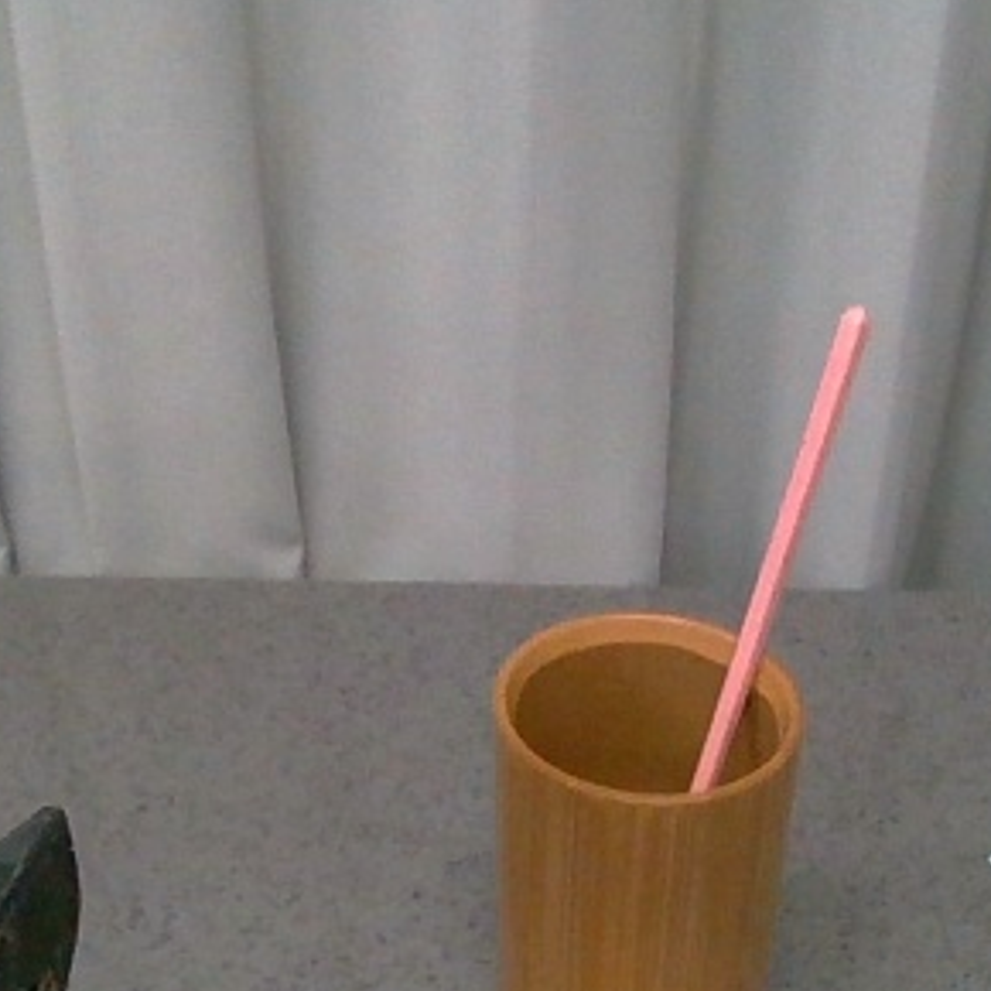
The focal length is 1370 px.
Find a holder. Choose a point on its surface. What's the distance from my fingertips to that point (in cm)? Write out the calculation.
Where the fingertips would meet: at (602, 845), depth ~ 10.0 cm
Holder: at (644, 903), depth ~ 34.8 cm
Ahead = object depth - fingertip depth = 34.8 - 10.0 = 24.8 cm
Right of the fingertips ~ 3.0 cm
Down from the fingertips ~ 7.1 cm
Distance = sqrt(ahead**2 + right**2 + down**2) = sqrt(24.8**2 + 3.0**2 + 7.1**2) = 26.0 cm
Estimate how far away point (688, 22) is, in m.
0.545
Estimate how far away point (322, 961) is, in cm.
45.1
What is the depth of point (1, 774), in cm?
53.3
